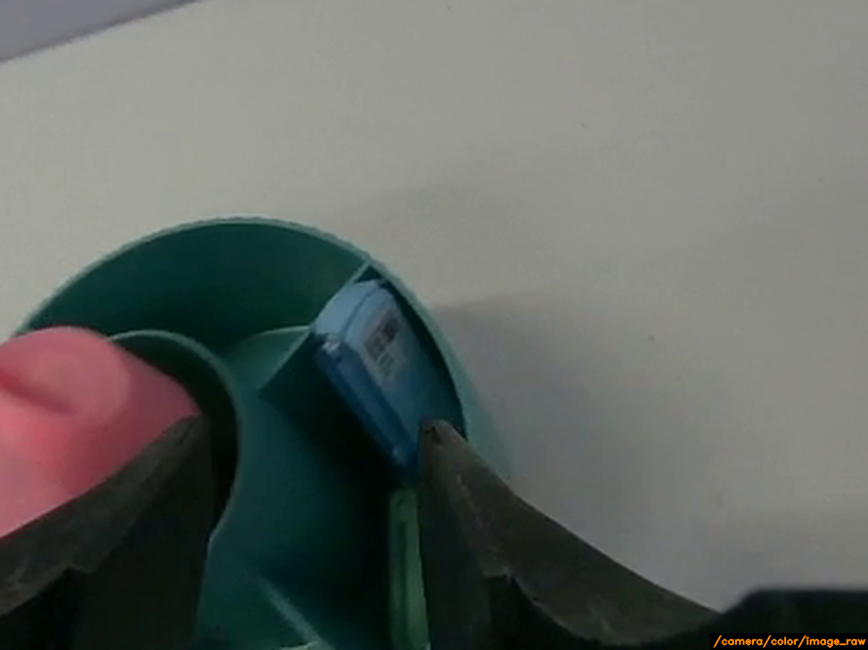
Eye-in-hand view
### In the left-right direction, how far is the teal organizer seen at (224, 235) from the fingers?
2.8 cm left.

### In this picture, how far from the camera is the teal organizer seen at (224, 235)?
24.7 cm.

